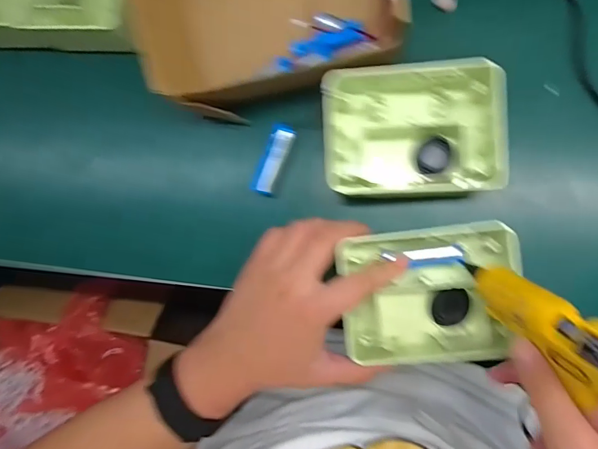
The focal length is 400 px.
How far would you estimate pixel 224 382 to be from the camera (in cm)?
33.4

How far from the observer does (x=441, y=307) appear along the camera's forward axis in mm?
350

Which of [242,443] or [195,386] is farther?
[242,443]

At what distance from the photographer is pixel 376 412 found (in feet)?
1.191

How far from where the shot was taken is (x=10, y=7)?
0.405 meters

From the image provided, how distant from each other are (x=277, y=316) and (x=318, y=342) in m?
0.040

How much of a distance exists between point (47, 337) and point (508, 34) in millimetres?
967

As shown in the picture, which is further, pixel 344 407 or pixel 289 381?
pixel 344 407

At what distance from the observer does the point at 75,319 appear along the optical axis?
0.830 metres

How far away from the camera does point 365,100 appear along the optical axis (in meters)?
0.363

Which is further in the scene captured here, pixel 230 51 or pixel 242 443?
pixel 230 51

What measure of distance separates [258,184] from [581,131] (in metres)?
0.293

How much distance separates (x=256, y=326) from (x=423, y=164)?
206mm

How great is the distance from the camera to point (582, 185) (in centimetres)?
32.9

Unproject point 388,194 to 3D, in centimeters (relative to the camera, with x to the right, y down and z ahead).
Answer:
(8.0, -2.7, 34.8)

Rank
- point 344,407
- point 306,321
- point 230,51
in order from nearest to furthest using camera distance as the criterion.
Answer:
point 306,321
point 344,407
point 230,51

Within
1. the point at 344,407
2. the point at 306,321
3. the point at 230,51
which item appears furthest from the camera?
the point at 230,51

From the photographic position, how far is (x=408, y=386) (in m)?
0.421

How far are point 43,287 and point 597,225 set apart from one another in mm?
1139

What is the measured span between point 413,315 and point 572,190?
0.180 m

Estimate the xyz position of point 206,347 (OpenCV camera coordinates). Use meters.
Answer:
(-0.076, 0.103, 0.341)

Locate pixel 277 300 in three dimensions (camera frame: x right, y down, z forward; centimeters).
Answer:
(-1.7, 6.1, 32.2)

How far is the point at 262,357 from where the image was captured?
32.9cm
